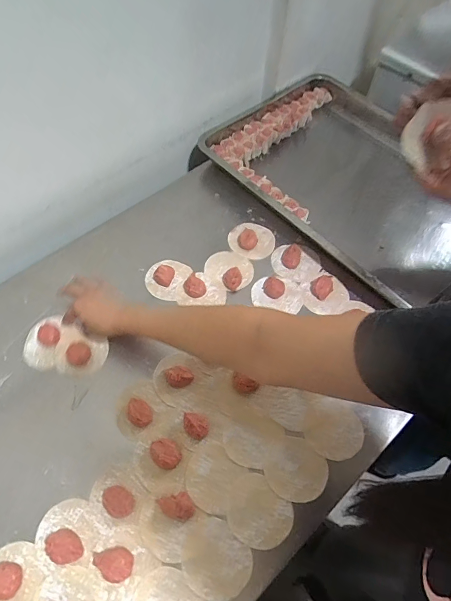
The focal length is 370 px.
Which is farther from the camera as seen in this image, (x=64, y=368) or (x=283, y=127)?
(x=283, y=127)

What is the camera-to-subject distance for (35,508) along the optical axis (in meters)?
0.463

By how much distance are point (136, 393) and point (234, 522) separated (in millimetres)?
219

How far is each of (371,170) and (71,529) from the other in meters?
0.996

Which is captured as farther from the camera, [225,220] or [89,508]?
[225,220]

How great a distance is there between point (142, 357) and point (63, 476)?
19.3 cm

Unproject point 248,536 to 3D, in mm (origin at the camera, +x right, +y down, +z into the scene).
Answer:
(28, 294, 450)

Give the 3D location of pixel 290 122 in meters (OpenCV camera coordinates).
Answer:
(0.140, -0.385, 0.827)

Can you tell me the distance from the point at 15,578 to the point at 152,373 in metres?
0.288

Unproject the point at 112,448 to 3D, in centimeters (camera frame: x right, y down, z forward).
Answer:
(-15.6, 20.5, 50.1)

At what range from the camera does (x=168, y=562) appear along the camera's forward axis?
0.435 meters

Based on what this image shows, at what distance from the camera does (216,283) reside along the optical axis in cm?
64.1

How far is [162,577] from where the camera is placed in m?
0.427

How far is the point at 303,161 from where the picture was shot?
97.1 cm

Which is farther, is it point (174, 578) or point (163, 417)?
point (163, 417)

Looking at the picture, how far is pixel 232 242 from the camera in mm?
687

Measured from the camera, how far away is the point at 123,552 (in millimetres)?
433

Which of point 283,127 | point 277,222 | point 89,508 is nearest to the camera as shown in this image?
point 89,508

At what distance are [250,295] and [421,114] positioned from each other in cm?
33.4

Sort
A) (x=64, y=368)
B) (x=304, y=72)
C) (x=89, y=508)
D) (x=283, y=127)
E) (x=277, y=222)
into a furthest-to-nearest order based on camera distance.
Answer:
(x=304, y=72)
(x=283, y=127)
(x=277, y=222)
(x=64, y=368)
(x=89, y=508)

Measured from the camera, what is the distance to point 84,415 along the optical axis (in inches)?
20.60

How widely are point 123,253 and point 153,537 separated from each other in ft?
1.484

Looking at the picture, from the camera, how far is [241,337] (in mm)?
367
